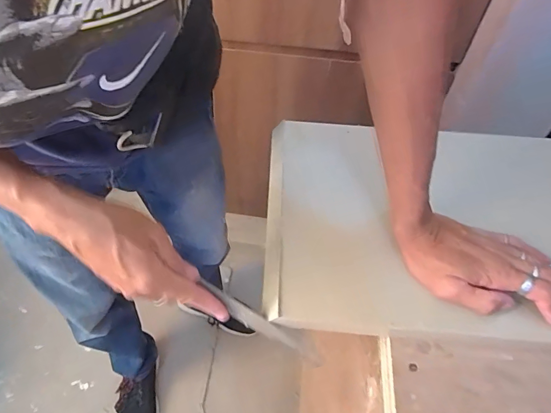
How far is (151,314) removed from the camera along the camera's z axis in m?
1.144

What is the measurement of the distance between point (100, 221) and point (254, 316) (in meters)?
0.171

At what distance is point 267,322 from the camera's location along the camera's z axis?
380 millimetres

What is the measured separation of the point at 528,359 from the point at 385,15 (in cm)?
33.7

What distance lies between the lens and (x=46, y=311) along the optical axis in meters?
1.144

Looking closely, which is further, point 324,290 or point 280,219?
point 280,219

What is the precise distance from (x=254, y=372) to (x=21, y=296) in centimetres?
76.0

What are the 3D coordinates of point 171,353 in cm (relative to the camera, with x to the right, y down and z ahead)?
(-30.4, 42.2, 109.8)

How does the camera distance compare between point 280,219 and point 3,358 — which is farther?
point 3,358

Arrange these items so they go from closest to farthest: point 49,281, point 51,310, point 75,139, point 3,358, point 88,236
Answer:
point 88,236 → point 75,139 → point 49,281 → point 3,358 → point 51,310

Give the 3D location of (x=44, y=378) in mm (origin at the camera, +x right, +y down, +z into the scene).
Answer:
(-641, 477, 1026)

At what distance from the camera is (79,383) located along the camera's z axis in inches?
40.00

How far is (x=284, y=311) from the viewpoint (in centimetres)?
37.6

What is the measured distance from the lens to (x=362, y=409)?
17.27 inches

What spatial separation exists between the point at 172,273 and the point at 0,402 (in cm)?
99.8

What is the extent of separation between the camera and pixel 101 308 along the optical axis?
67.9cm

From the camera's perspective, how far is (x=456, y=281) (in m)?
0.391

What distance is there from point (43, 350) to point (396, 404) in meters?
1.092

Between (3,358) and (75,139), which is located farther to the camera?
(3,358)

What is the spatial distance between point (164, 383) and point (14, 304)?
54.0 centimetres

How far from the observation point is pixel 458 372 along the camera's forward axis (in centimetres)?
38.0

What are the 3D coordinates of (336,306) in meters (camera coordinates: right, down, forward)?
(0.057, 0.099, 0.395)

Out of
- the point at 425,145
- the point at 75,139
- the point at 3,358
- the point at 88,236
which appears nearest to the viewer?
the point at 88,236
